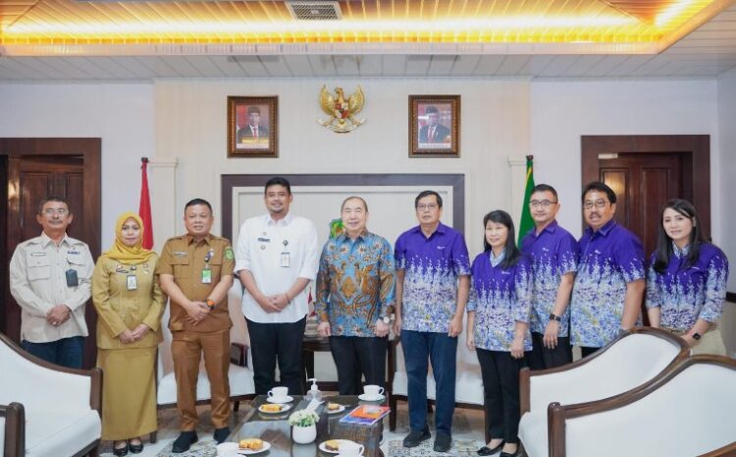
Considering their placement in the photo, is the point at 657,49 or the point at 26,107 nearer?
the point at 657,49

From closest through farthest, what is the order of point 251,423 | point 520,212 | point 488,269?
point 251,423
point 488,269
point 520,212

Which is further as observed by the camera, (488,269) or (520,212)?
(520,212)

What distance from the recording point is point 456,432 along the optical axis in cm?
378

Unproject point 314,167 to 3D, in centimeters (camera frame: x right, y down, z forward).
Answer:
(-44, -50, 497)

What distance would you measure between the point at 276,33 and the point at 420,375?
2629 millimetres

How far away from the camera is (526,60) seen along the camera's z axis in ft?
14.7

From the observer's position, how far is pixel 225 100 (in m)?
4.99

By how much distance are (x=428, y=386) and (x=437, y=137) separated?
2.14m

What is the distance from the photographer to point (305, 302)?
3.67 meters

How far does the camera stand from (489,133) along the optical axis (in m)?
4.96

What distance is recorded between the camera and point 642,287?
10.2ft

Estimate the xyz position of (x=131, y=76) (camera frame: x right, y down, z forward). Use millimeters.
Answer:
(-1907, -1224, 4906)

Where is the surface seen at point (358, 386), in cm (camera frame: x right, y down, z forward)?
(-6, 94, 361)

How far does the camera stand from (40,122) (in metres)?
5.07

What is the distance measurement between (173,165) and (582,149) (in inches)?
131

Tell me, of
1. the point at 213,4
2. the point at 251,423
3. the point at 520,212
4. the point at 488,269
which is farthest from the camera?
the point at 520,212

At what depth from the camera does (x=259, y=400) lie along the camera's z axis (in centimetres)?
295

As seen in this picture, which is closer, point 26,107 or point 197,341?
point 197,341

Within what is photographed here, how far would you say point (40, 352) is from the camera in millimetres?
3520

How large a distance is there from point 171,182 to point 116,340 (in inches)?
69.9

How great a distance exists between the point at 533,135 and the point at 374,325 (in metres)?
2.43

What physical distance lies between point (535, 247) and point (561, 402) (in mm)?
862
